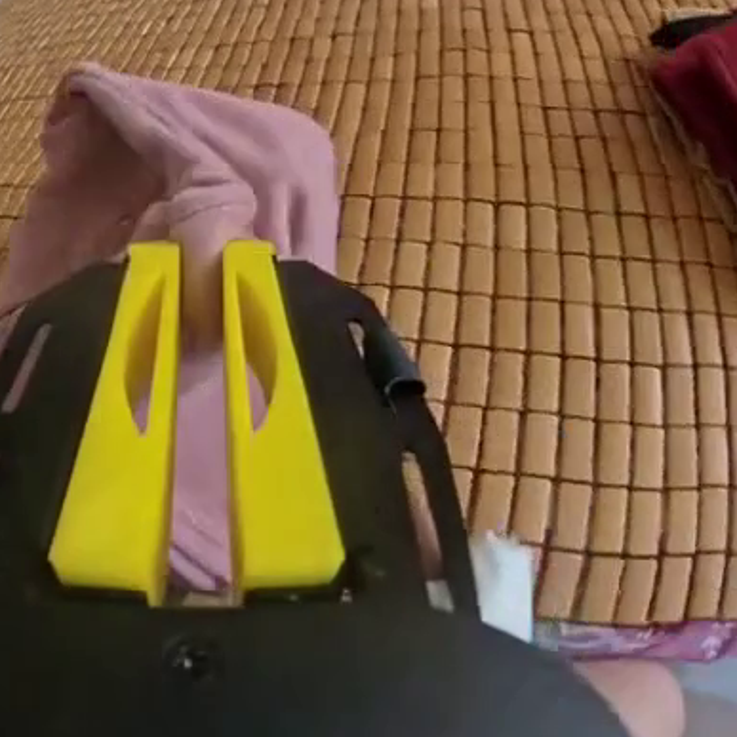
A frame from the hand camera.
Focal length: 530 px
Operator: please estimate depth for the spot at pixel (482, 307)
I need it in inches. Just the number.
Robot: 16.4
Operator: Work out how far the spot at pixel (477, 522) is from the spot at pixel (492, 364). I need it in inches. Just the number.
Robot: 4.5
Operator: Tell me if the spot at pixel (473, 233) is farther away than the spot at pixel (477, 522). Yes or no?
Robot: Yes.
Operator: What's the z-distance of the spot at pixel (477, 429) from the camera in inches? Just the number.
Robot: 15.0
